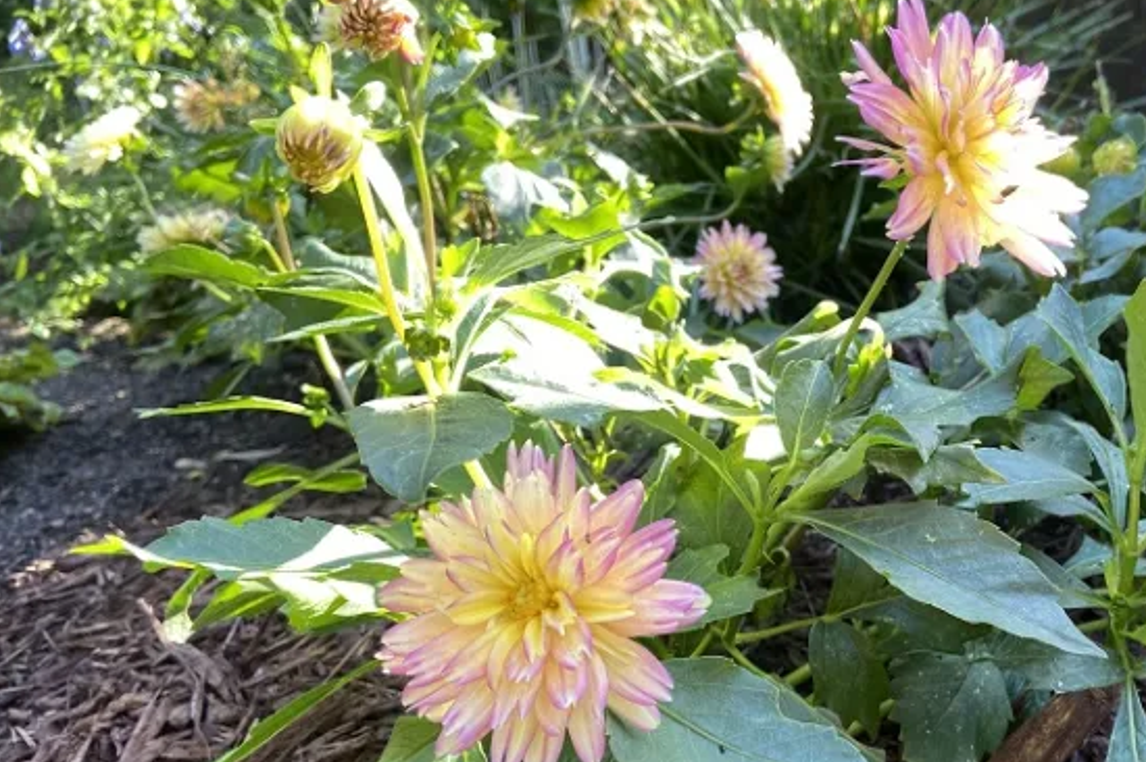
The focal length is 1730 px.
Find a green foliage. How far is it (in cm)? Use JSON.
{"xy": [744, 746], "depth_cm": 52.0}
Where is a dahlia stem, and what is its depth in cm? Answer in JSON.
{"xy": [394, 305], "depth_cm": 59.5}
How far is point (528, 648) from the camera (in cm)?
49.9
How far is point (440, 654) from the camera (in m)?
0.50
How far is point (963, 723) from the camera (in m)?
0.61
